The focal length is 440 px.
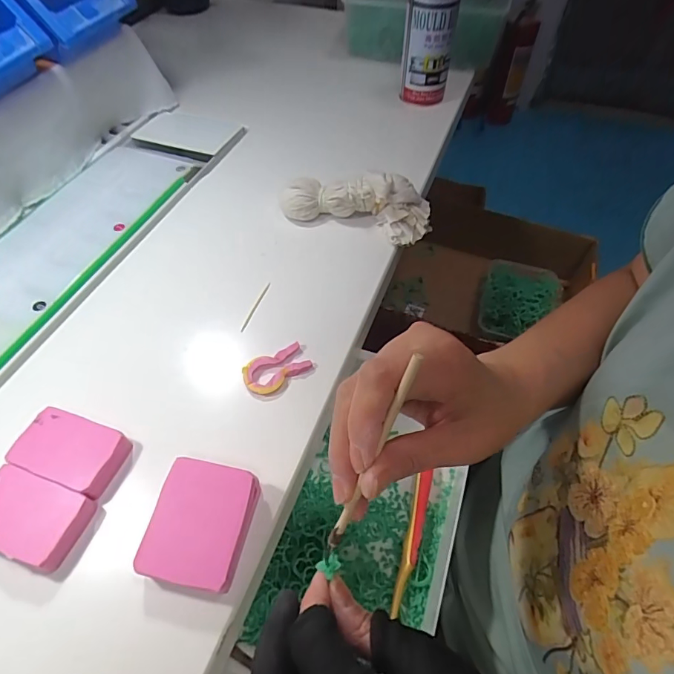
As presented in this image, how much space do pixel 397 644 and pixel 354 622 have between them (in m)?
0.02

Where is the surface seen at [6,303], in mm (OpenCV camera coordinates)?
(-299, -30, 400)

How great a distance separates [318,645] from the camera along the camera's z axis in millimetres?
190

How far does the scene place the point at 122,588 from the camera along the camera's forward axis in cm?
27.3

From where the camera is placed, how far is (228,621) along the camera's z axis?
0.864ft

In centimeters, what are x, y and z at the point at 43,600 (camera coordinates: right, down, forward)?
(-17.8, 16.0, 26.9)

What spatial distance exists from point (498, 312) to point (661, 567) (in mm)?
541

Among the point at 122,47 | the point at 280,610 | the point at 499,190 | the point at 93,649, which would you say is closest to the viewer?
the point at 280,610

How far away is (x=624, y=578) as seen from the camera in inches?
7.71

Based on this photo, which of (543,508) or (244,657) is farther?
(244,657)

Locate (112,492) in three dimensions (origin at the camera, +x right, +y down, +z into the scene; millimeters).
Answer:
(-159, 110, 313)

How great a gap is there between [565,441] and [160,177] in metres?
0.50

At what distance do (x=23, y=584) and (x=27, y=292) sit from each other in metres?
0.25

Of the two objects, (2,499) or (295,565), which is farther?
(295,565)

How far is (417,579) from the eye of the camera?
376mm

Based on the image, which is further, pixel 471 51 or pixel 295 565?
pixel 471 51

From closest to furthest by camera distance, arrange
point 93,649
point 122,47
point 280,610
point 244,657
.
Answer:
point 280,610 < point 93,649 < point 244,657 < point 122,47

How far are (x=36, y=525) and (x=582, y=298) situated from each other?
411mm

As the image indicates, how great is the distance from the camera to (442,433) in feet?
0.69

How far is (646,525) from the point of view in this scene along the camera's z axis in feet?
0.64

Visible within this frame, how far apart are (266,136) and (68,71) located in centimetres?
61.2

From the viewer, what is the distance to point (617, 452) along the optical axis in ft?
0.74

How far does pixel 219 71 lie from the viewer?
0.80 metres
